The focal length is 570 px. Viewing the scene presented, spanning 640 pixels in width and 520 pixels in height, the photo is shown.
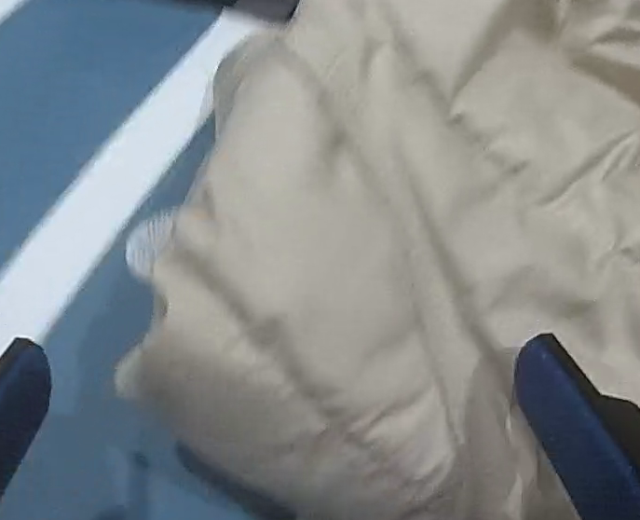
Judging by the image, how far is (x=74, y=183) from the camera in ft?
0.691

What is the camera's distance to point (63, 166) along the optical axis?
21.3 cm

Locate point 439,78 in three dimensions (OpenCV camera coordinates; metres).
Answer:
(0.034, -0.050, 0.151)

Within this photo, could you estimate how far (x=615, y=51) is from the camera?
0.177 metres

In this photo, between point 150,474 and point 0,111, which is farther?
point 0,111

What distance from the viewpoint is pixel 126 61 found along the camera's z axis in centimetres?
24.2

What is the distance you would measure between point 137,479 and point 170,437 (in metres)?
0.018

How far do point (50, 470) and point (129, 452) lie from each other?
0.028 meters

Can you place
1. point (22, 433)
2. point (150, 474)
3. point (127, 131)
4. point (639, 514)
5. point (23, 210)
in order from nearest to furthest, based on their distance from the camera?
point (639, 514)
point (22, 433)
point (150, 474)
point (23, 210)
point (127, 131)

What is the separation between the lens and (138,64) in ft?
0.797

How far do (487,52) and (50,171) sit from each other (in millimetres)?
170

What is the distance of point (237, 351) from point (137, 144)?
5.57 inches

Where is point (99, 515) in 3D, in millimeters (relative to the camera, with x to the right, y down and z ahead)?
(-68, 83, 160)

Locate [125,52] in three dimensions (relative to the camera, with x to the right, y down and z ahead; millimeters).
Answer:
(-92, -96, 245)

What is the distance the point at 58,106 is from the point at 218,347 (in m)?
0.169

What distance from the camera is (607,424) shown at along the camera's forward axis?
8.3 centimetres

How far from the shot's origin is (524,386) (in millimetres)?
109

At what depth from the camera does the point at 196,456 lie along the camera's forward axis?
17.4 centimetres

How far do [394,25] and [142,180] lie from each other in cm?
11.8

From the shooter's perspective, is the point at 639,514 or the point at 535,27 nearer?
the point at 639,514

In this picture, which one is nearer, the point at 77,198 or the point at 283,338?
the point at 283,338

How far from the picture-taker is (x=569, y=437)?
0.091m

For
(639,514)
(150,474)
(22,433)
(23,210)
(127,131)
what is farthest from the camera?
(127,131)
